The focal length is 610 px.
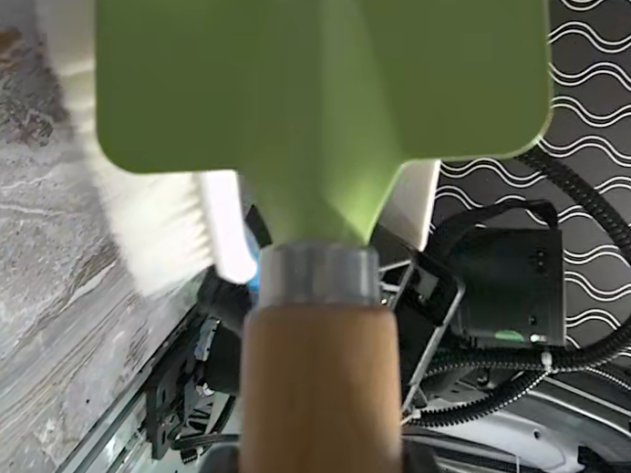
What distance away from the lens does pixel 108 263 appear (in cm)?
40.1

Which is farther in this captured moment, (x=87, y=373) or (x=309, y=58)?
(x=87, y=373)

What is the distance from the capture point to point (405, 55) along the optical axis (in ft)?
0.31

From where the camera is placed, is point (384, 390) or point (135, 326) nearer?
point (384, 390)

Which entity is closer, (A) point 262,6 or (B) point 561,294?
(A) point 262,6

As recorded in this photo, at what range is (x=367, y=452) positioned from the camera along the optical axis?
0.08m

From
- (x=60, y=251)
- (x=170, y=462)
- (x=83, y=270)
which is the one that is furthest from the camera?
(x=170, y=462)

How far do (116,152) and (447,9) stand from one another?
0.193 ft

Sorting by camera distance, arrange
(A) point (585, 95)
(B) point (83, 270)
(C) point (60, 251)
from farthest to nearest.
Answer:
1. (A) point (585, 95)
2. (B) point (83, 270)
3. (C) point (60, 251)

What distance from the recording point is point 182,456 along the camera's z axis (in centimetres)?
57.8

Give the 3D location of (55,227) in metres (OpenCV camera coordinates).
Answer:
(-0.140, -0.007, 0.336)

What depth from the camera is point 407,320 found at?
0.883ft

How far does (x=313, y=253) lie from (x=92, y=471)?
0.39m

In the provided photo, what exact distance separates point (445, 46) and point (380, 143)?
1.8cm

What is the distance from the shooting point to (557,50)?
0.70m

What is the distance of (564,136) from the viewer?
2.399 ft

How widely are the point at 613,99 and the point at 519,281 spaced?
0.50 meters

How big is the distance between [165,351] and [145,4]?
443 mm

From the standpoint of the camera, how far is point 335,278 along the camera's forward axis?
88 millimetres

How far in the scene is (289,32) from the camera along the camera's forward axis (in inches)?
3.75

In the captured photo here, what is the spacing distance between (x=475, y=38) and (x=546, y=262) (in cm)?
24.0

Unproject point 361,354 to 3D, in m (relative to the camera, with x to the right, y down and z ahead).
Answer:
(0.006, 0.014, 0.084)

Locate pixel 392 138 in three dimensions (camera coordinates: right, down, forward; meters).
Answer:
(0.012, -0.015, 0.096)
